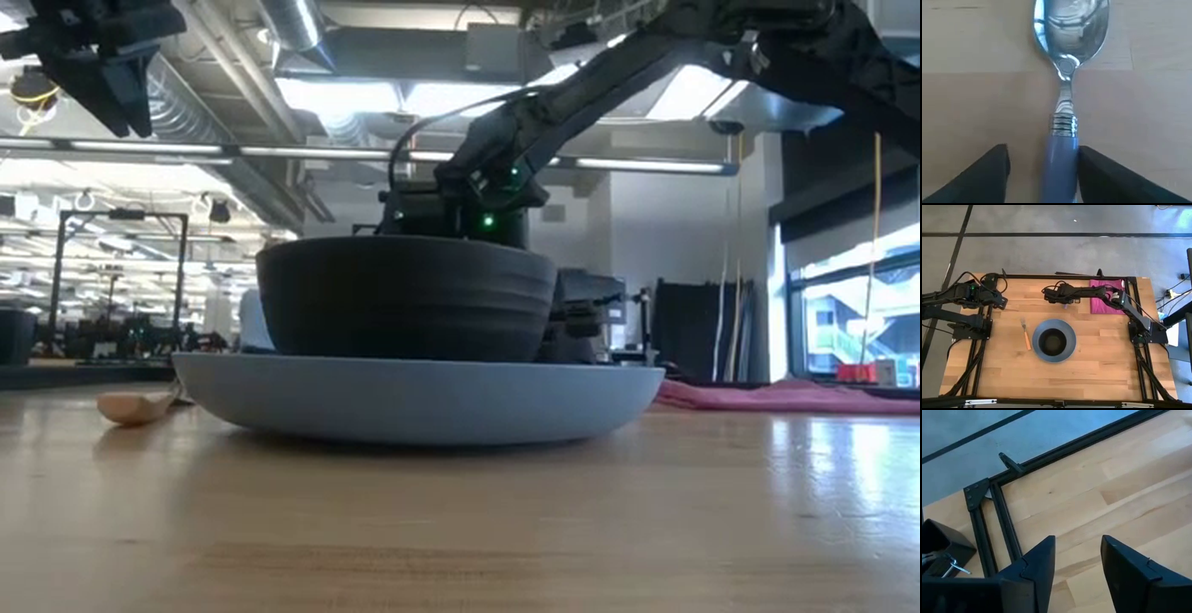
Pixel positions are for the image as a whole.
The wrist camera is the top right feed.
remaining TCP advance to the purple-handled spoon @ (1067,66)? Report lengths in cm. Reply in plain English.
In the pointing direction, the distance still to close between the jaws and the purple-handled spoon @ (1067,66) is 1.3cm.
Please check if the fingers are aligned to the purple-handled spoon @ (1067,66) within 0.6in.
nope
